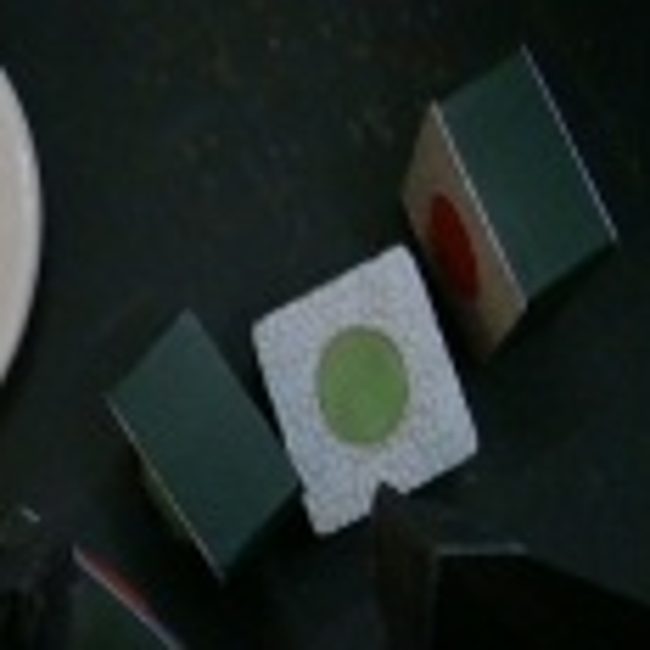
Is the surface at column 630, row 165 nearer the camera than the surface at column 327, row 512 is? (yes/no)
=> No
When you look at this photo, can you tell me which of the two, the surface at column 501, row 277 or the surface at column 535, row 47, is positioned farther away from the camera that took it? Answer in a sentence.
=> The surface at column 535, row 47 is more distant.
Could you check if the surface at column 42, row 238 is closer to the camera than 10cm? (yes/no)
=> No
